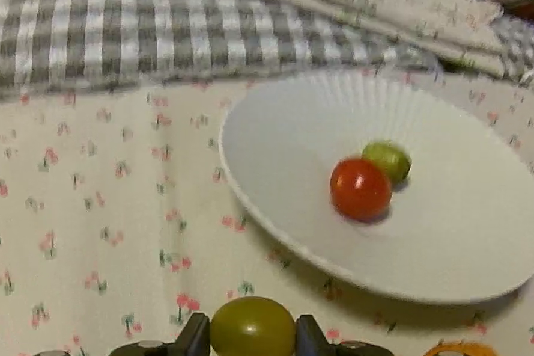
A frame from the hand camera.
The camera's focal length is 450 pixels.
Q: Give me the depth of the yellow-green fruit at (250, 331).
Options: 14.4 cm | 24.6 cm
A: 14.4 cm
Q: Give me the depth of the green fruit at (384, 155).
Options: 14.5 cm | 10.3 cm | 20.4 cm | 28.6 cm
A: 28.6 cm
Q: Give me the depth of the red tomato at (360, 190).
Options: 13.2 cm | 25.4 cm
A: 25.4 cm
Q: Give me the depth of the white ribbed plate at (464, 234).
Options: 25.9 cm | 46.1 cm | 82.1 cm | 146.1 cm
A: 25.9 cm
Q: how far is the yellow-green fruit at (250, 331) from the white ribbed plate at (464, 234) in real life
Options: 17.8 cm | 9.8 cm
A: 17.8 cm
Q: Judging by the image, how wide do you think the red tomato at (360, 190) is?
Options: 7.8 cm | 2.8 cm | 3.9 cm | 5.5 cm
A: 3.9 cm
